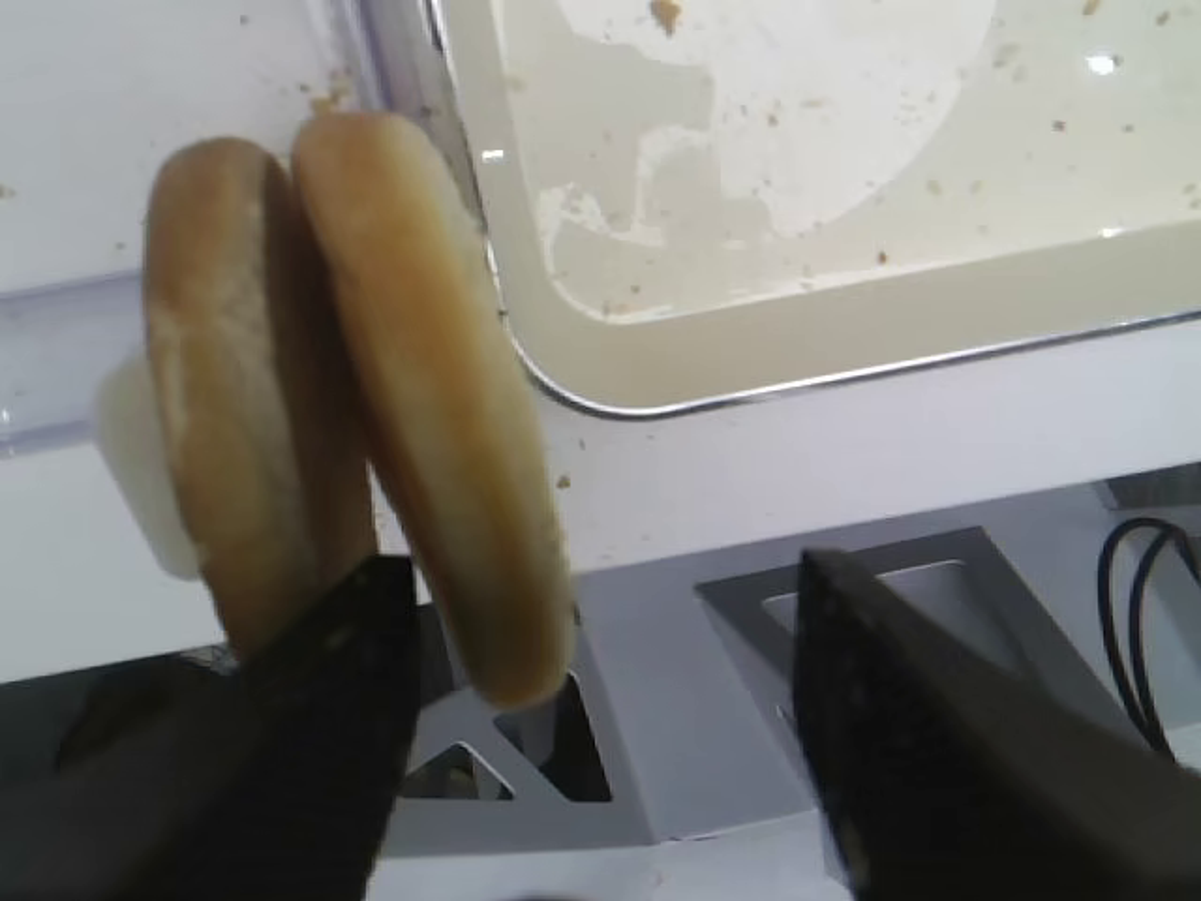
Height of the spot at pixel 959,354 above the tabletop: 2.6 cm
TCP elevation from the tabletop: 9.4 cm
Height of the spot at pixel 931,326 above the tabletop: 1.8 cm
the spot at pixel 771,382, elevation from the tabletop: 2.5 cm
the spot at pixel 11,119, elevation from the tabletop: 0.0 cm
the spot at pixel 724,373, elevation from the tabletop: 2.0 cm
